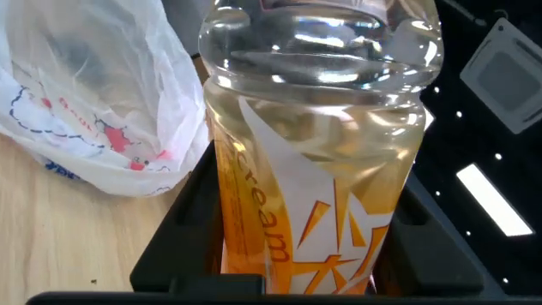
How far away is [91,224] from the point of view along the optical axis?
0.292 meters

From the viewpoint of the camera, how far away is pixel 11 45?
31.0cm

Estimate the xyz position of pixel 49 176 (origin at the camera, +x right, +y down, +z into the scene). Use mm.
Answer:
(-215, 24, 272)

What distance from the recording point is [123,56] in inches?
17.44

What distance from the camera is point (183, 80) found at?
0.457 metres

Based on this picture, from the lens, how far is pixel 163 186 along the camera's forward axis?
1.178 ft

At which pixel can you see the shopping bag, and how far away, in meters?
(92,101), 0.420 meters

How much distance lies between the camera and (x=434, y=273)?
66 mm

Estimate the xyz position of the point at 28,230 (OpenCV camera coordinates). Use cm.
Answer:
(-19.6, 6.3, 22.6)

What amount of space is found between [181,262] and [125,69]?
18.61 inches

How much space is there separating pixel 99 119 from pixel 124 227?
17.5 cm

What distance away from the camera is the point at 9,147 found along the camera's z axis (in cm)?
24.9

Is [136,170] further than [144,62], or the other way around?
[144,62]

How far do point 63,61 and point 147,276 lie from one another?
0.442 m

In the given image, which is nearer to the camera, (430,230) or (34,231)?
(430,230)

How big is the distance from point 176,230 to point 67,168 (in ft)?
0.854

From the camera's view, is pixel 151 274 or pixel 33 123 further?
pixel 33 123

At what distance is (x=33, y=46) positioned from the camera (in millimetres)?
346
